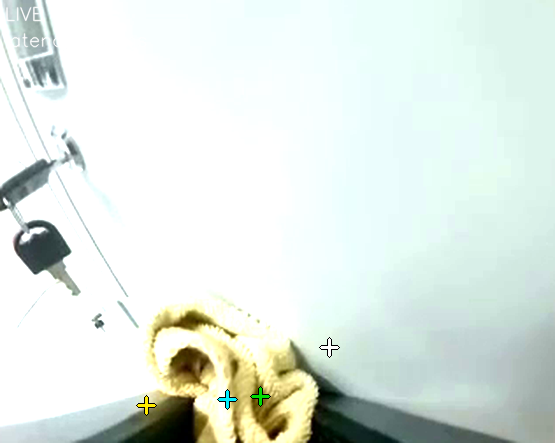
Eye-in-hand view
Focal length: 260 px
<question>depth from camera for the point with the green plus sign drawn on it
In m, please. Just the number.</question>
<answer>0.077</answer>
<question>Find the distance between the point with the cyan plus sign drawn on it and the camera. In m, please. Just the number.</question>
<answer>0.071</answer>
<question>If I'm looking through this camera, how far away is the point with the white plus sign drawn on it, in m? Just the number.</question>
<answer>0.061</answer>
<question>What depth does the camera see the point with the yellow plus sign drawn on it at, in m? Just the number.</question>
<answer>0.071</answer>
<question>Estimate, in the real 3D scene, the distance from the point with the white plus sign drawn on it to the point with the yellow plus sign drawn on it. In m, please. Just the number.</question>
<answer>0.067</answer>
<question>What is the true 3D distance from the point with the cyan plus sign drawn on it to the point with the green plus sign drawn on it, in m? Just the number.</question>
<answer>0.012</answer>
